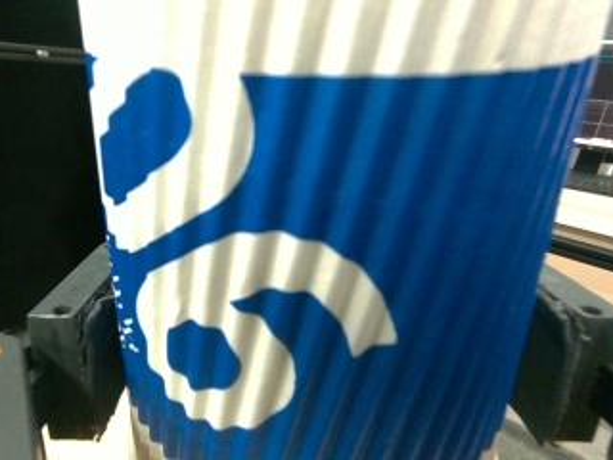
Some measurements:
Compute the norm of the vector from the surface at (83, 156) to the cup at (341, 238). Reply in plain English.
About 138.8 centimetres, straight-line.

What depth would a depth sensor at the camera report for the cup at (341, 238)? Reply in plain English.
Around 4.7 centimetres.

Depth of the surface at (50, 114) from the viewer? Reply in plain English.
110.5 centimetres, roughly.

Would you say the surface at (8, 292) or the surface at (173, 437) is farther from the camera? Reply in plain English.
The surface at (8, 292) is further.

